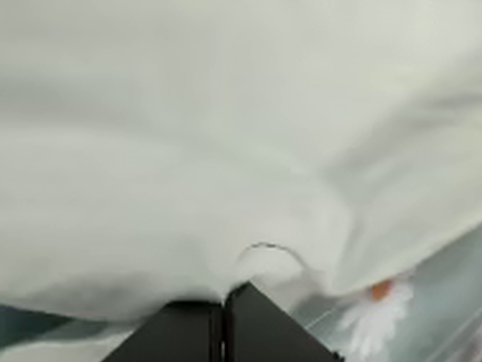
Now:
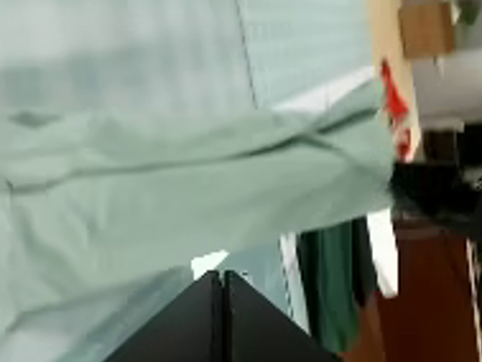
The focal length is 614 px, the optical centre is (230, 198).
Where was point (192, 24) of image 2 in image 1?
out of view
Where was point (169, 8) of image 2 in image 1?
out of view
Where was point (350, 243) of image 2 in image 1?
out of view
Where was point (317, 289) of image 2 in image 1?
out of view
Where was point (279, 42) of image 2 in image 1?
out of view
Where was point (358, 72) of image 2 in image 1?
out of view
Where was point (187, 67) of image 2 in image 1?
out of view
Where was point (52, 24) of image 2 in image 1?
out of view
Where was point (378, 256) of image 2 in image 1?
out of view
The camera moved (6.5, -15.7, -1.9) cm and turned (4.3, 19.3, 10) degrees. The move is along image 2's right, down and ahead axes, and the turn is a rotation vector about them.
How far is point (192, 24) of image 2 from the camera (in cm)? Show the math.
Same point in image 1: out of view, so can't triangulate
Estimated depth ≈ 74.3 cm
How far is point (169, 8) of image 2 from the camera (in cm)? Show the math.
Same point in image 1: out of view, so can't triangulate
Estimated depth ≈ 69.2 cm
